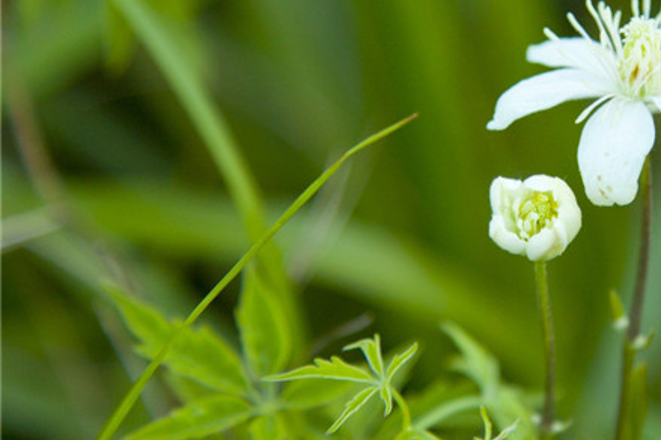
Query: is the camera less than 10 inches away from the flower stem located at (633, 327)
Return a boolean.
Result: True
Query: How far is the green leaflet located at (356, 375) from me, looking through this camera? Give it in inches. A rough figure will do. Leave out the unit.
Result: 7
Query: What is the distance between the white petal located at (544, 95) and the green leaflet located at (356, 375), measured point to point? Give it in inches. A rough figure will do. Leave out the unit.
Result: 2
Query: Estimate the true distance between the spot at (306, 394) and the spot at (542, 196). Give it in inches. A rough figure will do. Leave out the unit.
Result: 2
Query: What's the spatial distance between the green leaf located at (185, 350) and the spot at (634, 59)? Give it in inches. A rough figure will do. Leave out the unit.
Result: 3
Query: How far is the white petal located at (544, 95) from where the picture was taken? Give it in inches. A rough figure will do. Leave out the unit.
Result: 8
Query: distance camera the white flower located at (634, 94)
Give it in inches. A rough figure will do. Leave out the unit.
Result: 8
Query: Compute the depth of the green leaf located at (185, 350) in camera coordinates. Give it in inches. A rough figure will do. Leave out the unit.
Result: 8
